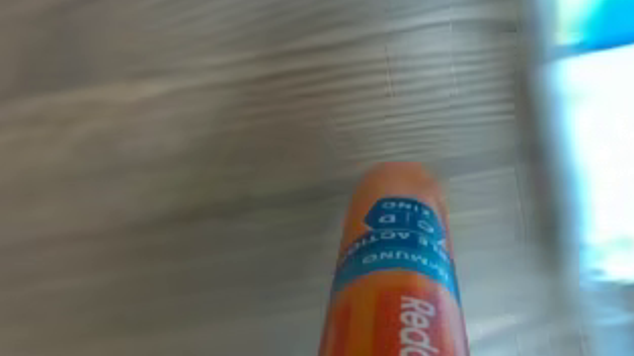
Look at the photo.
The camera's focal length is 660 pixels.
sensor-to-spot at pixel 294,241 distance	35 cm
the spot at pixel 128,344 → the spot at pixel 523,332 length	22 cm
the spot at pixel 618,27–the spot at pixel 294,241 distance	19 cm
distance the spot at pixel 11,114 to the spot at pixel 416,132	21 cm
